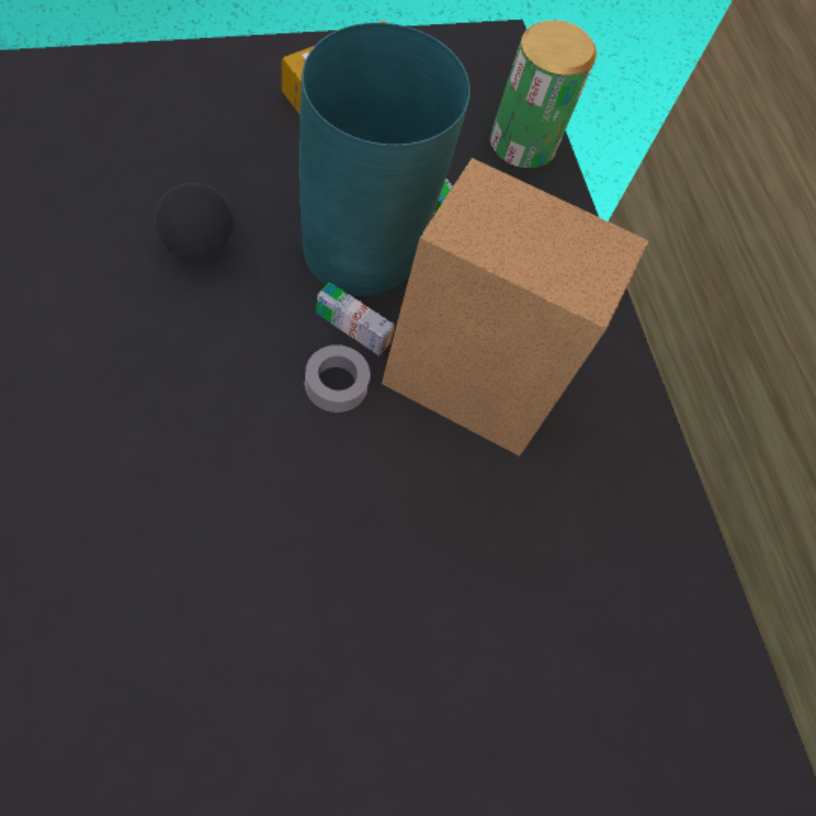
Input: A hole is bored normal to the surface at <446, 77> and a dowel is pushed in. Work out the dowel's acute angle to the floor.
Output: 0 degrees.
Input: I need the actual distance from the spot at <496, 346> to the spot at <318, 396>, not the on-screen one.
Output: 160 millimetres.
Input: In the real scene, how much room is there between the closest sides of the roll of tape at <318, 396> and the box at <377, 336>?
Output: 18 millimetres.
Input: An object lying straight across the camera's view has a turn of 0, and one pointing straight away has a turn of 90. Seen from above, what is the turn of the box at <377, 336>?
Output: 34 degrees.
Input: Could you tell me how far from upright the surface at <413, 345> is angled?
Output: 0 degrees.
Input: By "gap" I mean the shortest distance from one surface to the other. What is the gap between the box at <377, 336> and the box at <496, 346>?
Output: 12 millimetres.
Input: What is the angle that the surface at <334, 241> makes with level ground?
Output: 87 degrees.
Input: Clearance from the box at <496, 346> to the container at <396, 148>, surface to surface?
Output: 29 millimetres.
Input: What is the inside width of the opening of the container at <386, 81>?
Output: 116 millimetres.
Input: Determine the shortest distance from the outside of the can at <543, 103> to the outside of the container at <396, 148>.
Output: 121 millimetres.
